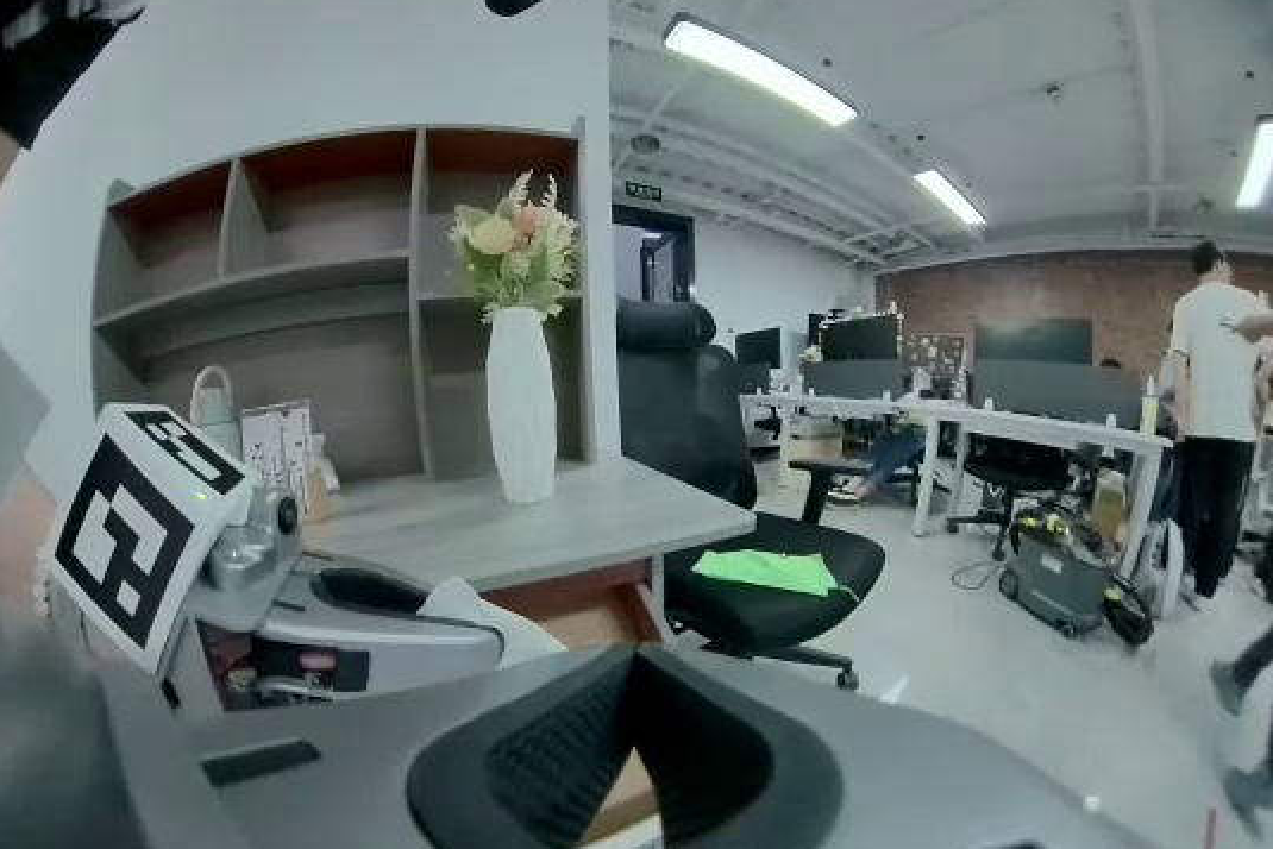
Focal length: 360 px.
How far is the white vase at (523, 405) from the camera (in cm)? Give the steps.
Physical span ≈ 7.1 cm
Opposite edges: (488, 405), (555, 405)
Apparent span = 555 - 488 = 67 px
Depth = focal length * physical span / apparent span = 360 * 7.1 / 67 = 38.1 cm
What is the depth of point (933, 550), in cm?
165.9
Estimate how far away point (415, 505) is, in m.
0.398
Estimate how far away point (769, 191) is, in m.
2.988
